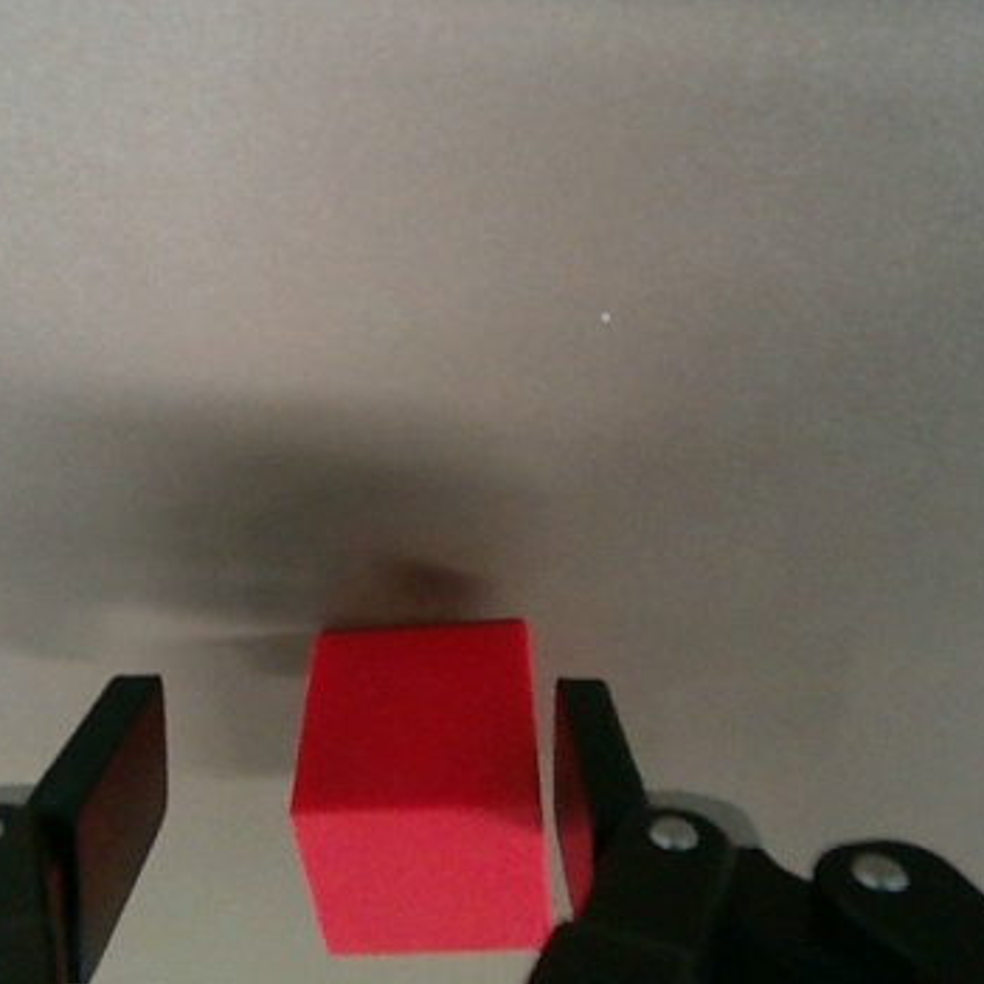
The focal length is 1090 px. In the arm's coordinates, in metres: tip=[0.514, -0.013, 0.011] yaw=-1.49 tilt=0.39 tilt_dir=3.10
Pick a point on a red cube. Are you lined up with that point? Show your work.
Red cube: pixel (417, 791)
Going straight down, the gripper lands at: (356, 778)
Offset right in the image ≈ 0.010 m
Offset up in the image ≈ 0.016 m
Image right, in the arm's axes = (cos(yaw), sin(yaw)) = (cos(-1.49), sin(-1.49)) = (0.081, -0.997)
Image up, in the arm's axes = (-sin(yaw), cos(yaw)) = (0.997, 0.081)
Move = offset right * image right + offset up * image up = 0.010 * (0.081, -0.997) + 0.016 * (0.997, 0.081) = (0.017, -0.009) m
Target = tip + move = (0.514, -0.013) + (0.017, -0.009) = (0.531, -0.022) m
Length of the move = sqrt(0.017^2 + (-0.009)^2) = 0.019 m
Lined up (within 0.02 m)? 0.019 < 0.02, so yes
